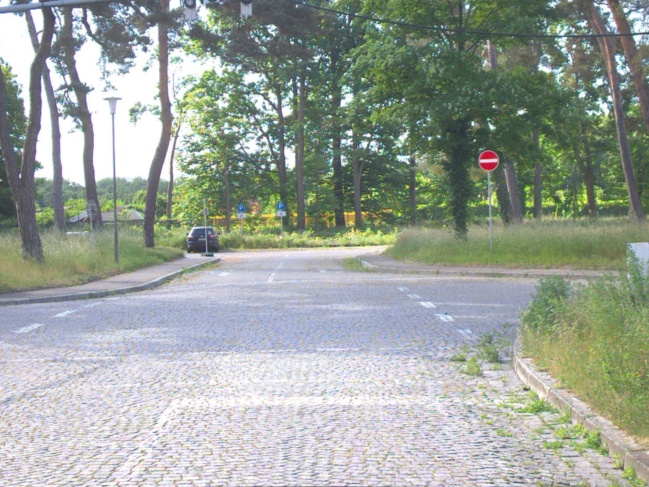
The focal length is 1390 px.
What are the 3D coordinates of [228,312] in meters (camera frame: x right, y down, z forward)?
(-1.59, 1.13, 22.98)

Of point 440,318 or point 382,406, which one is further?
point 440,318

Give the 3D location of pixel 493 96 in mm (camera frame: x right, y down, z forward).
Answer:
(5110, -4403, 42068)

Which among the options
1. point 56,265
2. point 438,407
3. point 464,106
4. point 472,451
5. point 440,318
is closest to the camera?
point 472,451

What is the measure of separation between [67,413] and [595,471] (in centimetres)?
459

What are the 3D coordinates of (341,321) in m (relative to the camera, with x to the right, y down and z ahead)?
(0.25, 1.13, 20.30)

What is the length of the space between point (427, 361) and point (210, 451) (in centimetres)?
585

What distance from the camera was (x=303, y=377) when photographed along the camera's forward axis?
13.4 meters

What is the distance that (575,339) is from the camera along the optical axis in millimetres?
12638

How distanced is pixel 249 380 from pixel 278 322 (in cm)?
700

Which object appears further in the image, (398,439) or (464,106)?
(464,106)

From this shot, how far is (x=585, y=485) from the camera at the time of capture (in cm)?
836

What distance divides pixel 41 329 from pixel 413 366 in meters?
8.13

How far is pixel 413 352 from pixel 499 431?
5387 millimetres

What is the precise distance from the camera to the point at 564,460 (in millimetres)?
9094

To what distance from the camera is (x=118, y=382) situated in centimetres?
1334

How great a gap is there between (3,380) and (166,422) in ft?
14.1

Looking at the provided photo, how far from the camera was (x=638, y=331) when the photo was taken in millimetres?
11097

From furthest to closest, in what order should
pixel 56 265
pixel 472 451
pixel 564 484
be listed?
pixel 56 265 > pixel 472 451 > pixel 564 484

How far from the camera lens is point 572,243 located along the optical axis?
37871 mm

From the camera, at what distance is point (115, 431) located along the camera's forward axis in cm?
1021

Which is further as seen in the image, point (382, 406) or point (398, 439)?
point (382, 406)

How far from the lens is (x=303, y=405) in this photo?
11.4 meters
